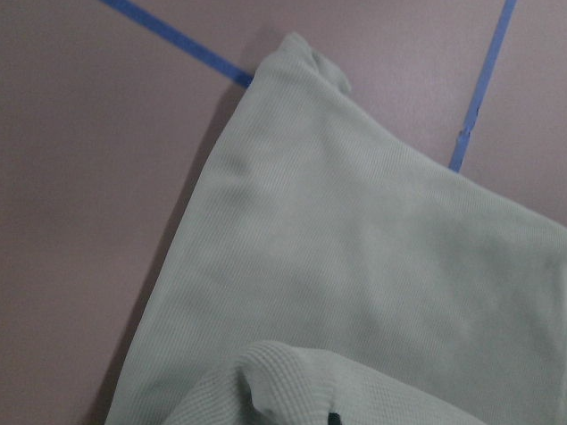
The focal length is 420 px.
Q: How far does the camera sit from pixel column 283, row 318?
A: Close to 0.254 m.
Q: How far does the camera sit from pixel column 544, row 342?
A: Close to 0.315 m.
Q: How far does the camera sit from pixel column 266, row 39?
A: Close to 0.279 m.
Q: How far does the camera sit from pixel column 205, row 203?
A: Close to 0.247 m.
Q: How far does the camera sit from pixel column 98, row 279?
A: Close to 0.236 m.
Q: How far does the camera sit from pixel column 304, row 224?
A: Close to 0.265 m.
